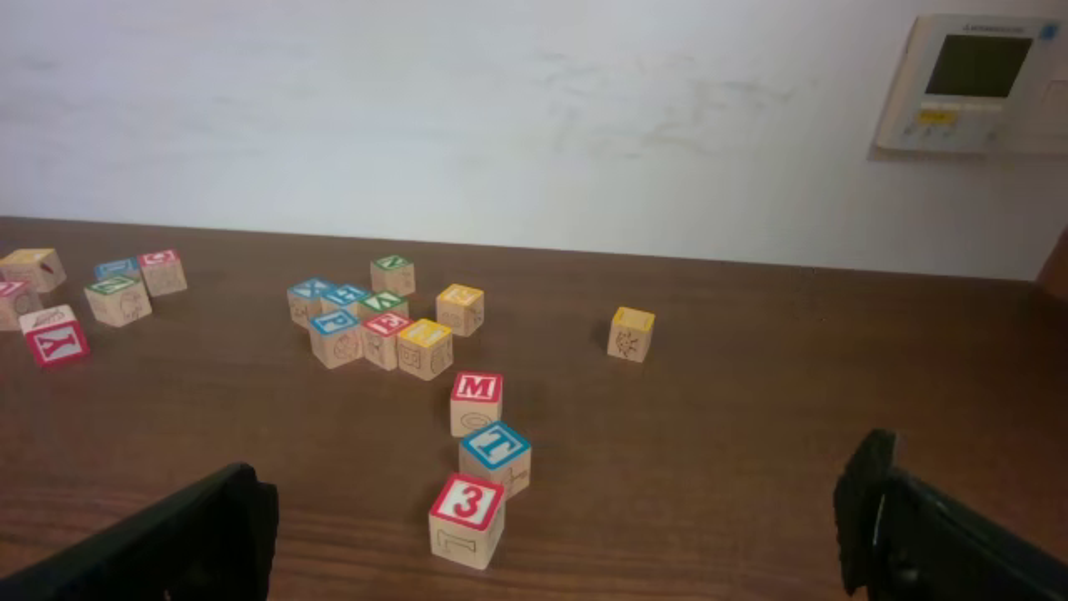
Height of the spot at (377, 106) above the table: 14.8 cm
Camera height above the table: 25.1 cm
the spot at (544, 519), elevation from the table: 0.0 cm
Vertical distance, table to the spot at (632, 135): 13.4 cm
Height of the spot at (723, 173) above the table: 10.0 cm
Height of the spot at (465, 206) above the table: 4.4 cm
